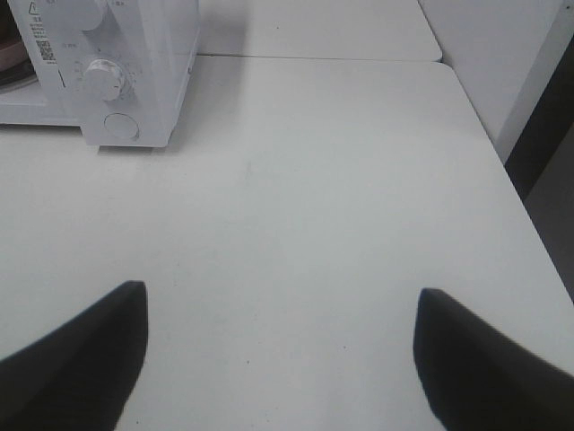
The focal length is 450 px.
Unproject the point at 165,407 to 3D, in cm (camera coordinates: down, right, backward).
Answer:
(15.5, -9.1, -33.7)

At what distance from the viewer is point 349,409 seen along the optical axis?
33.9 centimetres

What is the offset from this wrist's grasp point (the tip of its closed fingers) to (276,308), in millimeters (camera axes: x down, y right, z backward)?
(65, -9, -274)

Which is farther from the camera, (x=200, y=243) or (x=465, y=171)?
(x=465, y=171)

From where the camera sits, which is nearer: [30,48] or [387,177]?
[30,48]

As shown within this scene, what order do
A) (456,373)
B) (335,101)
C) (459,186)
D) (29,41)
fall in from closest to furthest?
(456,373) → (29,41) → (459,186) → (335,101)

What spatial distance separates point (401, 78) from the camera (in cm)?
66.1

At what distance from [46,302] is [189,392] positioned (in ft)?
0.511

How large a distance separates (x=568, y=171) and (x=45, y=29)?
1.079 m

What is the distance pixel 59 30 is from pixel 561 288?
1.717 ft

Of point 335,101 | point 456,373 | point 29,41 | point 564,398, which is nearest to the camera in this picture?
point 564,398

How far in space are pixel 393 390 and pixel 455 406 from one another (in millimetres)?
268

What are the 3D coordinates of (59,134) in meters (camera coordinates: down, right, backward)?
(-0.079, -0.278, -0.552)

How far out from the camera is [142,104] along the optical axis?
47.9 centimetres

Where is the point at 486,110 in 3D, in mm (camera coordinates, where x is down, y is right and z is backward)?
(-116, 264, -597)

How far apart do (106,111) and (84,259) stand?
161 mm

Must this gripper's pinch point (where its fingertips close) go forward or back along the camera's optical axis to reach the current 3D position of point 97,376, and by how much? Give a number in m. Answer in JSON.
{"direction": "back", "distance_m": 0.037}

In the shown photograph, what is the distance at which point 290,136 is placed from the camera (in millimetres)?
562

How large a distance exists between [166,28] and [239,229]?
0.782 feet

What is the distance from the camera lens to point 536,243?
17.93 inches

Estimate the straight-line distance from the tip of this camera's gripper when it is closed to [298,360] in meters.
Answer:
0.262

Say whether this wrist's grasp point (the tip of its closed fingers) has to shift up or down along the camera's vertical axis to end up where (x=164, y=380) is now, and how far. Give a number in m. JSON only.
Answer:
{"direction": "down", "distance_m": 0.110}

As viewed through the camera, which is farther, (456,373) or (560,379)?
(456,373)

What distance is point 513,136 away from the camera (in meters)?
0.570

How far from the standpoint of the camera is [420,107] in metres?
0.612

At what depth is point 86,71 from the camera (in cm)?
43.6

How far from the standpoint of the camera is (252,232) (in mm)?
454
